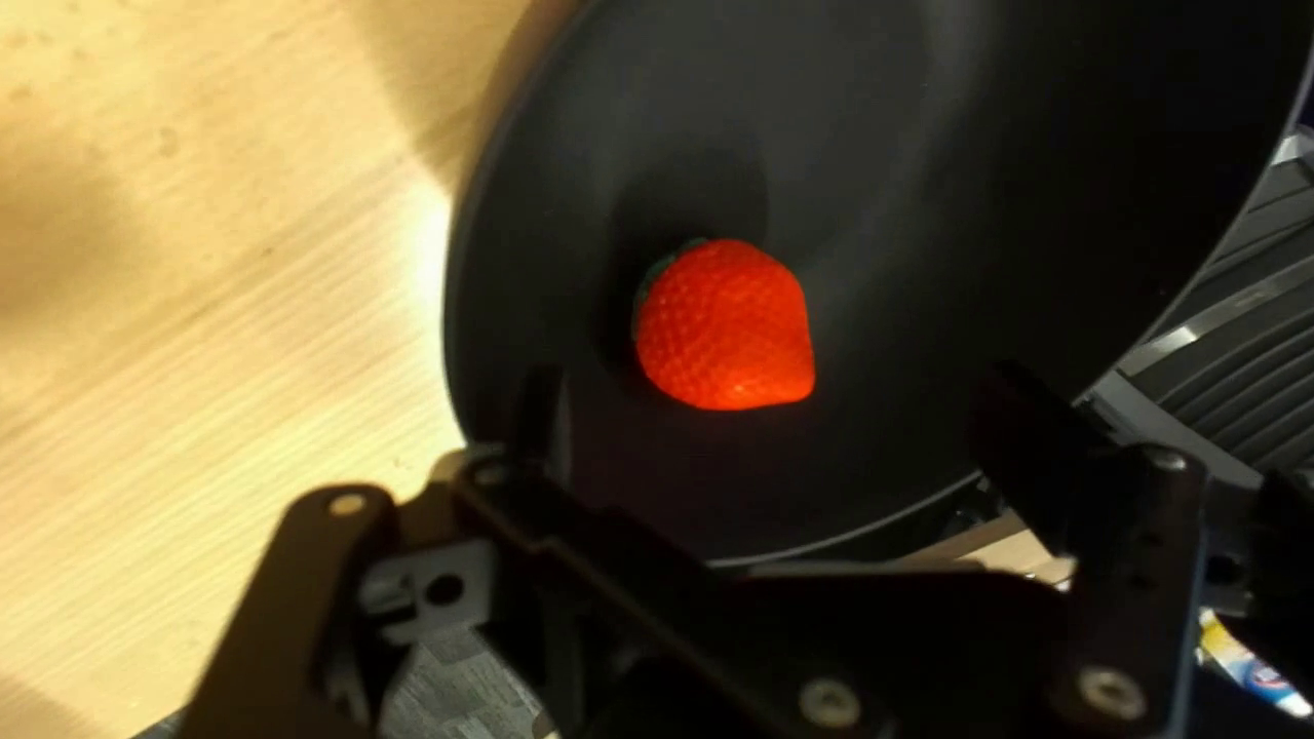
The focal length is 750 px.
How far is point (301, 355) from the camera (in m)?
0.185
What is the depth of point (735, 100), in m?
0.172
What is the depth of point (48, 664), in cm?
22.8
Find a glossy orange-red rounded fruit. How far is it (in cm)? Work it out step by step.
Pixel: (723, 342)
Edges: (635, 338), (806, 313)
Size in pixels = √((806 − 635)² + (338 − 313)²) = 173 px
Physical size ≈ 4.2 cm
Distance = focal length × physical size / size in pixels = 750 × 4.2 / 173 = 18.2 cm
